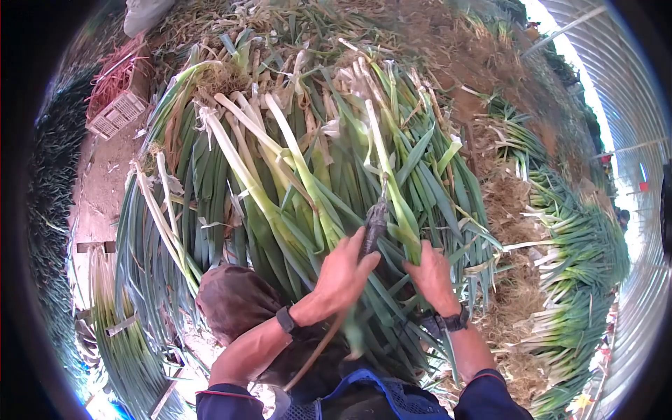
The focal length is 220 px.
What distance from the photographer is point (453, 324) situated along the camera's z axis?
33.5 cm

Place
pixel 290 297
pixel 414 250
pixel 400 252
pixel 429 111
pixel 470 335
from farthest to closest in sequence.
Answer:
1. pixel 429 111
2. pixel 400 252
3. pixel 290 297
4. pixel 414 250
5. pixel 470 335

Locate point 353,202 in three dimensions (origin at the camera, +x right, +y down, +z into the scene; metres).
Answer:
(0.005, -0.030, 0.556)

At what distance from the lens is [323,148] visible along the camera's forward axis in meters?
0.564

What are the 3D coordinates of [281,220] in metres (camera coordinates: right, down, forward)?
(-0.156, 0.016, 0.463)

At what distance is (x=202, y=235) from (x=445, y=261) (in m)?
0.543

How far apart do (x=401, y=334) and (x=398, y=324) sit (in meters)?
0.033

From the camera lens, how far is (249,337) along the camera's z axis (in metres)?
0.276

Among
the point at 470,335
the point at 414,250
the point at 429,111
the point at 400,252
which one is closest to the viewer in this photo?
the point at 470,335

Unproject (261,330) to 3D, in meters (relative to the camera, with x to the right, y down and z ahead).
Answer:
(-0.143, 0.186, 0.285)

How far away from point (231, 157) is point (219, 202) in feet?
0.366

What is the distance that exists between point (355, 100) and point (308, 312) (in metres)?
0.610

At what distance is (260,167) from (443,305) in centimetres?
53.5

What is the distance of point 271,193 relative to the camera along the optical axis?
51.8cm

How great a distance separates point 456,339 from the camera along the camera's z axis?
0.333m

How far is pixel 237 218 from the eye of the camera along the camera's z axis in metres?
0.481

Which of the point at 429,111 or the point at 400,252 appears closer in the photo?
the point at 400,252

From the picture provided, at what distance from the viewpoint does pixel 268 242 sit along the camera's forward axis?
1.516 feet

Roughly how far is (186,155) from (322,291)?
46.8 centimetres

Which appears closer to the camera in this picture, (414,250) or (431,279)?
(431,279)

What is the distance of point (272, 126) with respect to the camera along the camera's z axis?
562mm

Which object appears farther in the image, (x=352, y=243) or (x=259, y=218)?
(x=259, y=218)

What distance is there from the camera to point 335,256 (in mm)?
347
